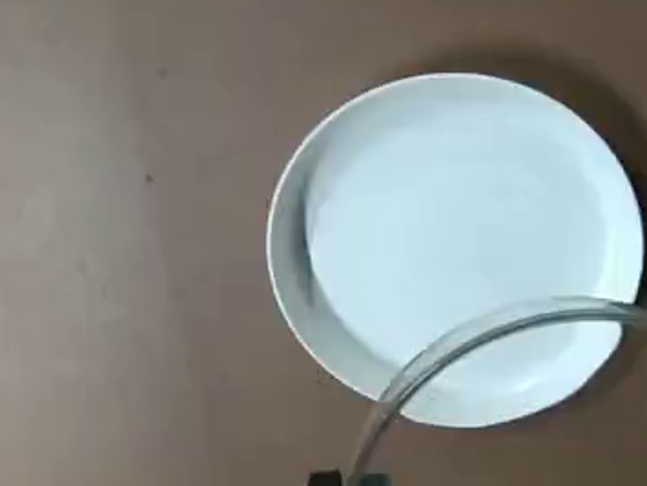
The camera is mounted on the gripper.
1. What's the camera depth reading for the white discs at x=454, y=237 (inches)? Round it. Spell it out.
Fourteen inches.
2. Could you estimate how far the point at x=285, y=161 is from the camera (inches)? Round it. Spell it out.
Fourteen inches.
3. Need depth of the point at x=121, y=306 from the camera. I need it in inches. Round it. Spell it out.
Sixteen inches.
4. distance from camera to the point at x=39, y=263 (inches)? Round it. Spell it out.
Sixteen inches.
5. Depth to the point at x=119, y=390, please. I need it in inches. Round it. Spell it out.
Seventeen inches.
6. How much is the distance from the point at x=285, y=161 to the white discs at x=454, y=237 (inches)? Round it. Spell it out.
Four inches.
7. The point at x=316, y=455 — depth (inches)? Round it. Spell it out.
Seventeen inches.
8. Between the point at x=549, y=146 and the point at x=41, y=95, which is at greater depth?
The point at x=41, y=95.
